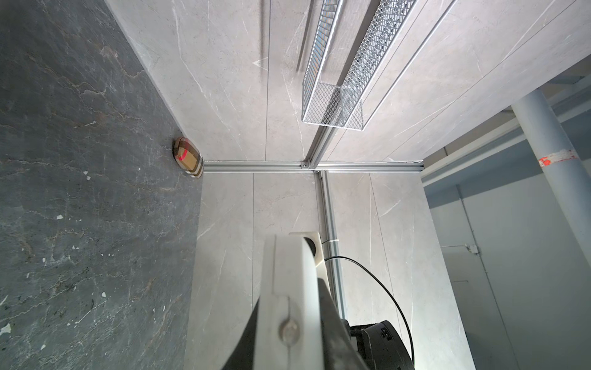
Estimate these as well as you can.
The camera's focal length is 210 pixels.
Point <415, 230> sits 0.863 m from the camera.
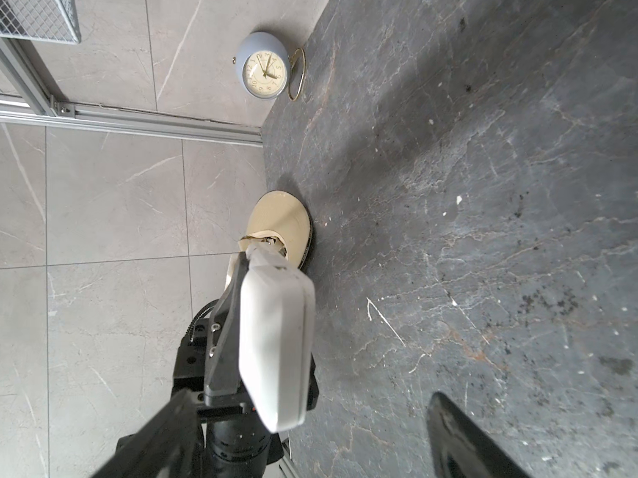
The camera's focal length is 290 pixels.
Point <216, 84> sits 0.565 m from the camera.
